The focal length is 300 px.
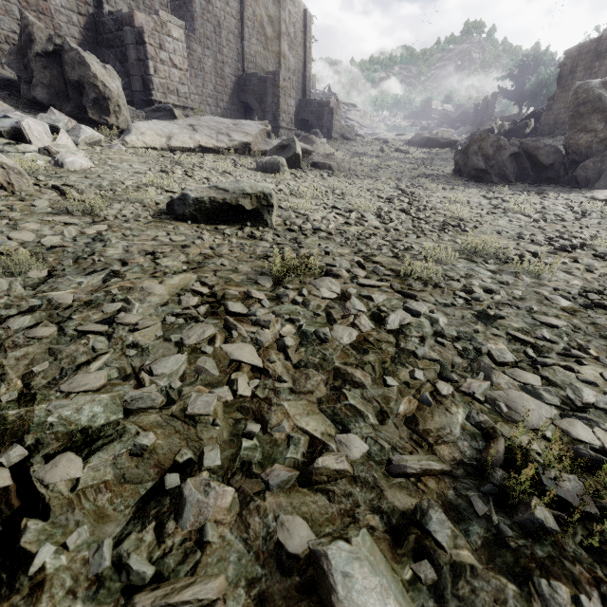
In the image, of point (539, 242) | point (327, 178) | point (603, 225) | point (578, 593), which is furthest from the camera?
point (327, 178)

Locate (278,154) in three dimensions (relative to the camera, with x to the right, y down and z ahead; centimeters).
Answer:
(-74, -441, 897)

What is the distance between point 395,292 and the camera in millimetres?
2232

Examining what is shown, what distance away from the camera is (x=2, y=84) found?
8.97 meters

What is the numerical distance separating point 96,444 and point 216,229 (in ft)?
8.55

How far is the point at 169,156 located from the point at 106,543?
827 cm

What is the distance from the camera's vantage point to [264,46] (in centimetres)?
2209

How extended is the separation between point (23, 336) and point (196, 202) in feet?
7.39

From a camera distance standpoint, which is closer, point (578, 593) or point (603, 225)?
point (578, 593)

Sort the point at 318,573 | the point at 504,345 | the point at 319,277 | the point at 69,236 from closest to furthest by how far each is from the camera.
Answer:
the point at 318,573, the point at 504,345, the point at 319,277, the point at 69,236

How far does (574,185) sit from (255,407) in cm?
1415

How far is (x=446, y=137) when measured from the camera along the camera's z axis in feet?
105

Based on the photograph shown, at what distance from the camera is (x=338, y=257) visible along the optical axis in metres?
2.73

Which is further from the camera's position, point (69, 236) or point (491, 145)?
point (491, 145)

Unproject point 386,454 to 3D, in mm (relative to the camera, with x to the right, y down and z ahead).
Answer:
(283, 515, 1034)

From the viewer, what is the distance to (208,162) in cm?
761

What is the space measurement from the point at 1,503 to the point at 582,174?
48.3 ft

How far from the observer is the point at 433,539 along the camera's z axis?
0.80 m

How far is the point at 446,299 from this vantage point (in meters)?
2.18

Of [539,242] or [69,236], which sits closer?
[69,236]

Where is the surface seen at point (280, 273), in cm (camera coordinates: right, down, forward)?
(-17, -22, 221)

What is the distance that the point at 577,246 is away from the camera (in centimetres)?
376

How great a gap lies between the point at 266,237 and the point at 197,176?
12.4ft
